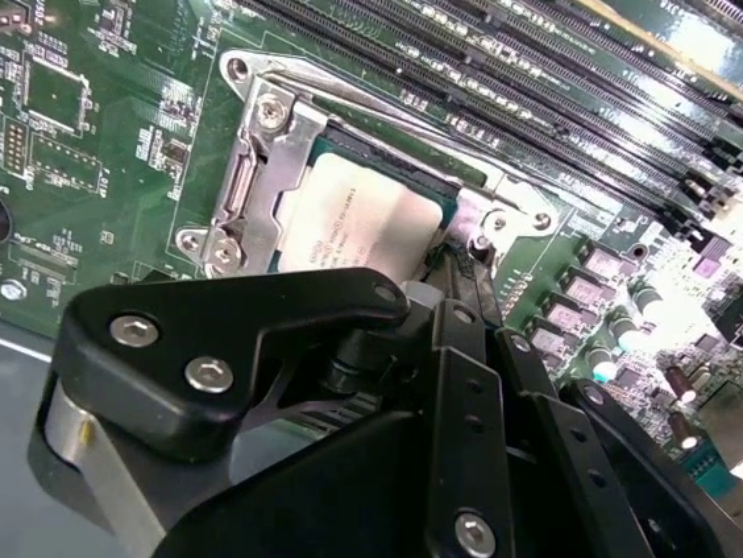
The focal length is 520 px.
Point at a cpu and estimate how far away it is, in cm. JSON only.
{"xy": [357, 218], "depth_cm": 15.1}
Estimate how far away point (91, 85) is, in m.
0.144
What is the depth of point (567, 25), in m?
0.128
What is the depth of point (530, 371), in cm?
11.8
